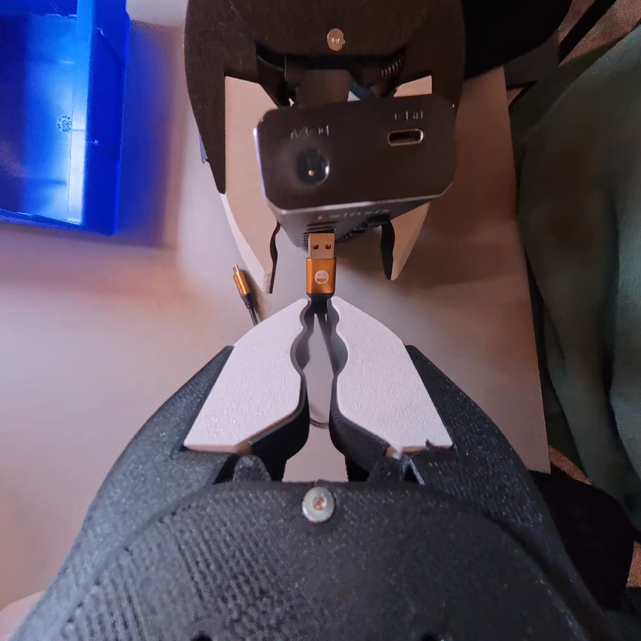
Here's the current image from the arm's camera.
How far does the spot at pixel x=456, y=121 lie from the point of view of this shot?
22 cm
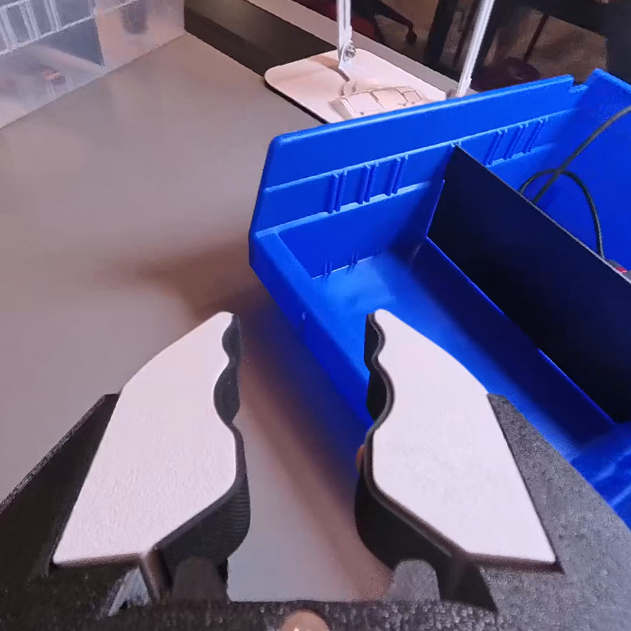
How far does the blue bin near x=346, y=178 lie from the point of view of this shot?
25 cm
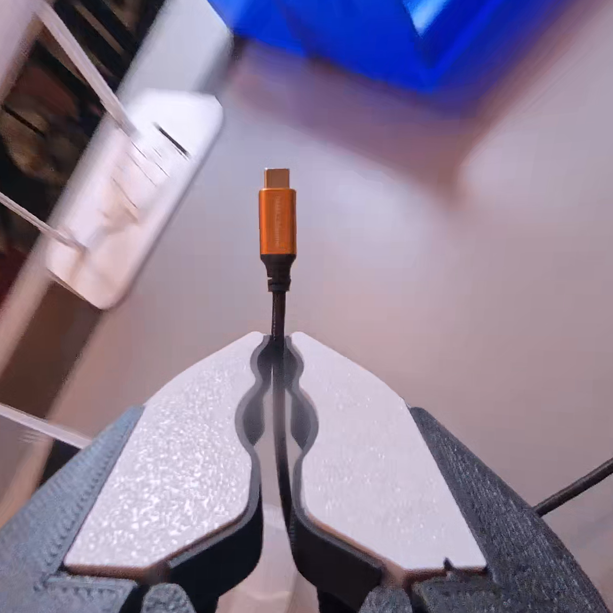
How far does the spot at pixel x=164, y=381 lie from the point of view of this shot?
33 cm
